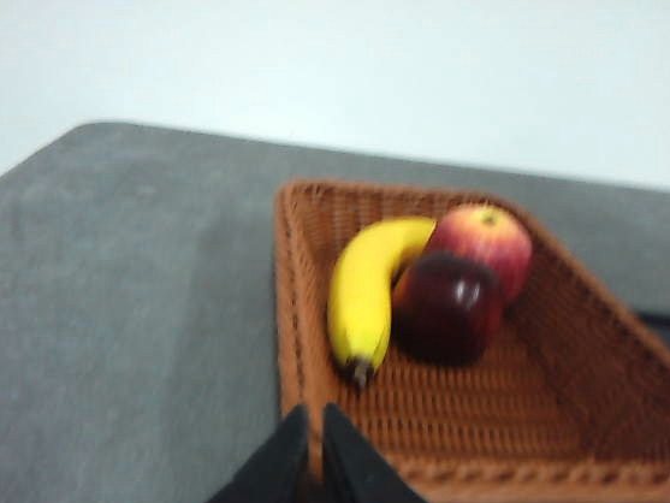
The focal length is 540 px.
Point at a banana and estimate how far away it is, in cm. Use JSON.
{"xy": [366, 295], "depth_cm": 32.3}
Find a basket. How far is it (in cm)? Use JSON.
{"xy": [547, 483], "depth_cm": 20.2}
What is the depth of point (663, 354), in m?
0.28
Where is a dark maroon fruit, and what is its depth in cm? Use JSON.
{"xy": [450, 307], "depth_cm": 31.0}
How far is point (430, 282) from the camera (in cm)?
31.8
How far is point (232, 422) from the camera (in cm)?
29.2
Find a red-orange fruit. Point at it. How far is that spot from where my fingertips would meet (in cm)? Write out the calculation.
Where the fingertips would meet: pixel (320, 420), depth ≈ 12.3 cm
Red-orange fruit: pixel (481, 241), depth ≈ 35.1 cm
Ahead = object depth - fingertip depth = 35.1 - 12.3 = 22.8 cm
Right of the fingertips ≈ 10.5 cm
Down from the fingertips ≈ -6.1 cm
Distance = √(ahead² + right² + down²) = √(22.8² + 10.5² + (-6.1)²) = 25.8 cm
